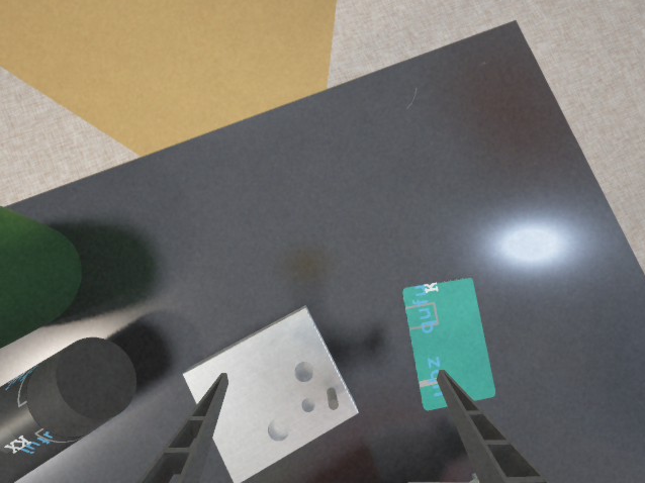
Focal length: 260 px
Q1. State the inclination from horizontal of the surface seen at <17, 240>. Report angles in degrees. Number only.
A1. 80

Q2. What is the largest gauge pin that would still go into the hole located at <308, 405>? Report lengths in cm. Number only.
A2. 1

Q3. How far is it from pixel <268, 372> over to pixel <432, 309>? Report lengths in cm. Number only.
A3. 12

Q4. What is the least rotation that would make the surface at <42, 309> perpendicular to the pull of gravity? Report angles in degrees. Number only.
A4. 76

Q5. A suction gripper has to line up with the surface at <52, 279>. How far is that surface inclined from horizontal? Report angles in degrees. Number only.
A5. 77

